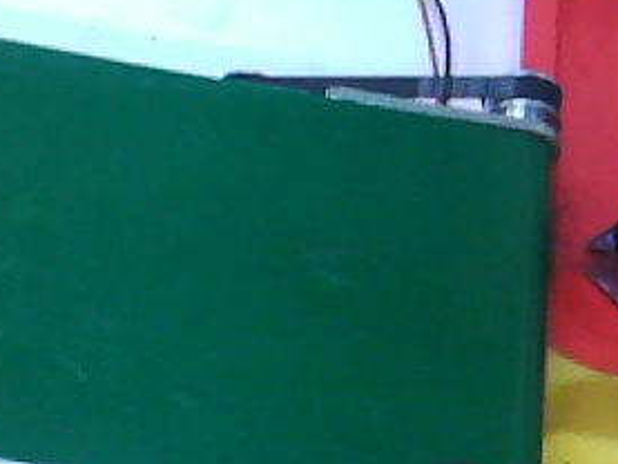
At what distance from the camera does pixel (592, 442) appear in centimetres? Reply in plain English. Roughly 40.1 cm from the viewpoint.
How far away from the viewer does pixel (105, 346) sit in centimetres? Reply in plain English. Maybe 31.6 cm.
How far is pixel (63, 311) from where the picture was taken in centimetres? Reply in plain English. It's 32.0 cm away.
